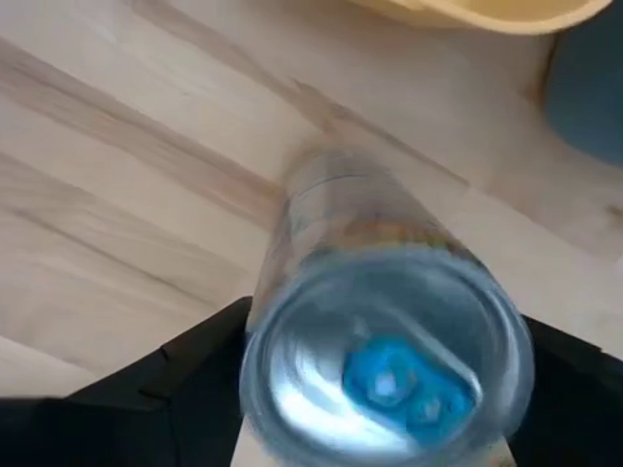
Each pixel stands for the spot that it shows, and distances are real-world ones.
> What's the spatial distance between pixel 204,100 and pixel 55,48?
Approximately 6.4 cm
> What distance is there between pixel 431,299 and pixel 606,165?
Approximately 19.3 cm
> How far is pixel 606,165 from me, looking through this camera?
Approximately 20.8 cm
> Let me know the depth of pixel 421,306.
Approximately 7.2 cm
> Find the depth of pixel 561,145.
Approximately 20.4 cm
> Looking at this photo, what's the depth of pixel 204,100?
Approximately 18.9 cm
